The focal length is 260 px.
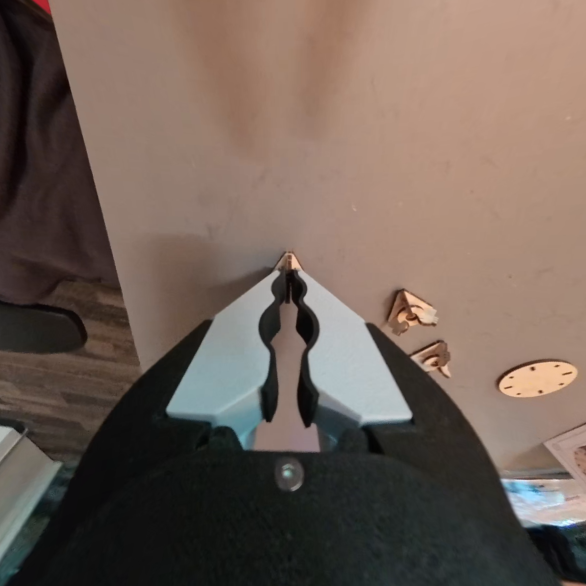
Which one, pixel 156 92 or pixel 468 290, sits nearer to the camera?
pixel 156 92

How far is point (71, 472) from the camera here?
3.096 metres

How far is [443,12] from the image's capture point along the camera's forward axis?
0.301 ft

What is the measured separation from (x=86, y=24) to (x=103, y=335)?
1.634 m

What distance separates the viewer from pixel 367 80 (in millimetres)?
104

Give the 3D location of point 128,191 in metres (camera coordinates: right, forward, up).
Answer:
(-0.088, 0.138, 0.054)

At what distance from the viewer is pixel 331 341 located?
0.282 ft

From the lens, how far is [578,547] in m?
2.967

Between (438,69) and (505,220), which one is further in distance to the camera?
(505,220)

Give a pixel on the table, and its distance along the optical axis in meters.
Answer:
(382, 153), 0.120 meters

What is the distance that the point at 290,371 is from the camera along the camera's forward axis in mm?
237

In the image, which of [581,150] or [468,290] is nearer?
[581,150]

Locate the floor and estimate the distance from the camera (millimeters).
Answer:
[66, 370], 1620 millimeters

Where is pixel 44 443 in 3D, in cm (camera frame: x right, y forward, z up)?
(-245.4, 251.0, -149.4)

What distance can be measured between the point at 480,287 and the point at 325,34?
0.512 ft

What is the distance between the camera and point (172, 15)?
96 mm

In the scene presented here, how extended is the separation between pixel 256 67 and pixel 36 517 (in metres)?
4.887

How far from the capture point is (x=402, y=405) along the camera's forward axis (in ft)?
0.217

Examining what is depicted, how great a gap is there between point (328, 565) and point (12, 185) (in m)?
0.282
